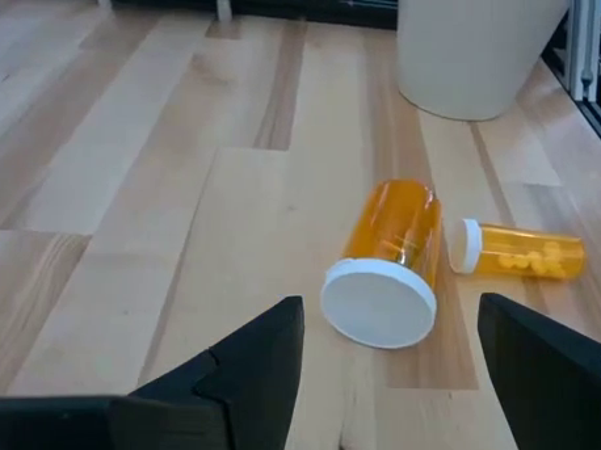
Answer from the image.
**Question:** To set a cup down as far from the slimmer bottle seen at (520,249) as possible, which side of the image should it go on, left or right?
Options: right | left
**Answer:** left

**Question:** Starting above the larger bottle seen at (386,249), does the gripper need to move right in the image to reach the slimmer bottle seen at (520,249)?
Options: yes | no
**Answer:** yes

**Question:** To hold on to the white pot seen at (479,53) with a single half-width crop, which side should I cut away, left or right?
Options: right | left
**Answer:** left

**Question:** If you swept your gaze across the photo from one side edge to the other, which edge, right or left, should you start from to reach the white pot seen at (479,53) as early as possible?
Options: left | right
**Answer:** right

